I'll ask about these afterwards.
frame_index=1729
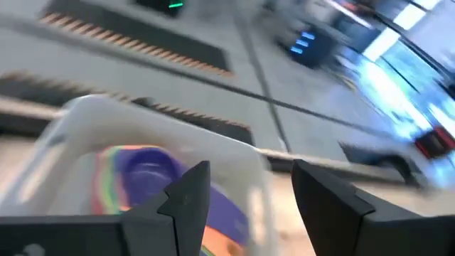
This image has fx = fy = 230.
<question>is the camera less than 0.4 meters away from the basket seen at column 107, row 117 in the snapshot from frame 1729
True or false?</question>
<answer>True</answer>
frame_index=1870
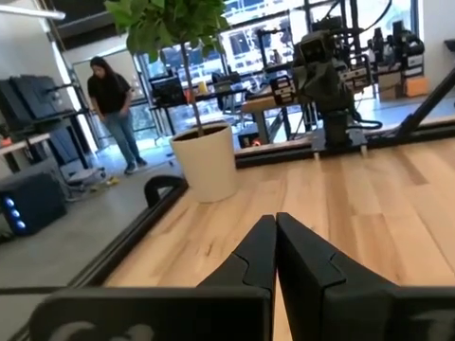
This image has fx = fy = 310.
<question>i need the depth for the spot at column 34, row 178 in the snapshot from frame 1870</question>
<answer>3.20 meters</answer>
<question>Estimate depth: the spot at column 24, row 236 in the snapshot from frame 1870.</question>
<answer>3.18 meters</answer>
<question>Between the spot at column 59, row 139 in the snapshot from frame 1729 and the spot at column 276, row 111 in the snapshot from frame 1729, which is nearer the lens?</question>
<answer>The spot at column 59, row 139 in the snapshot from frame 1729</answer>
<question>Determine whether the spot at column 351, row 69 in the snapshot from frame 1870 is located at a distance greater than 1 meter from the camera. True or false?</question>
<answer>False</answer>
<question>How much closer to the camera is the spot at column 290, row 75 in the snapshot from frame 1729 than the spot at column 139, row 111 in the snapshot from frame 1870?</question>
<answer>2.30 meters</answer>
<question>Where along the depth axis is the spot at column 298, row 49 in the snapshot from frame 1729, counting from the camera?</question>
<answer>3.31 meters</answer>
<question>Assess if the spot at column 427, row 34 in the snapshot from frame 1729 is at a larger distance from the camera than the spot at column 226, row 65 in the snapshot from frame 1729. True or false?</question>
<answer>True</answer>
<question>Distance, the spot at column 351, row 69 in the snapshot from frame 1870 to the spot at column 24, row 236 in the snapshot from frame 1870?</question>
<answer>3.57 meters</answer>
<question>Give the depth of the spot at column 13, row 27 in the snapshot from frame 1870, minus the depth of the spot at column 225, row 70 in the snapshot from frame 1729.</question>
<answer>2.27 meters</answer>
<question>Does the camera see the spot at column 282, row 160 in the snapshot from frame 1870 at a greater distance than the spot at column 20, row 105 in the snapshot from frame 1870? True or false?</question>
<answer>False</answer>
